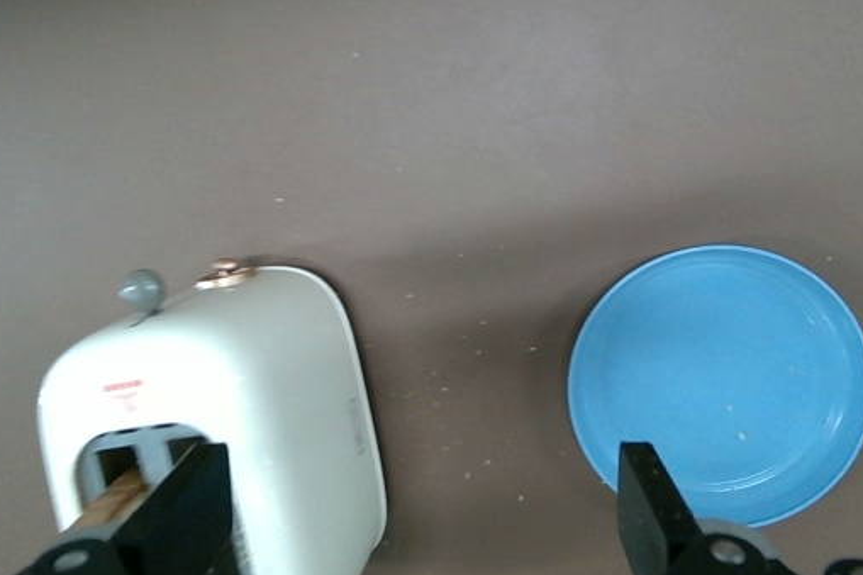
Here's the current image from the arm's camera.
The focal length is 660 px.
Input: Scanning this image right to left, as in Arabic, would you reach the white toaster before or after the centre?
Output: After.
Input: Relative to the white toaster, does the gripper go away from or toward it when sliding slightly right in the camera's view?
Output: Away from.
